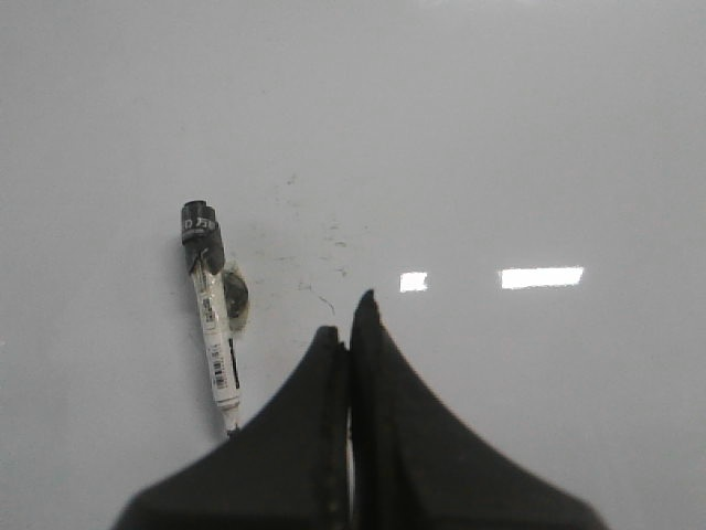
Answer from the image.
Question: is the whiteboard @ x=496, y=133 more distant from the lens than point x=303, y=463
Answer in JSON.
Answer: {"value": true}

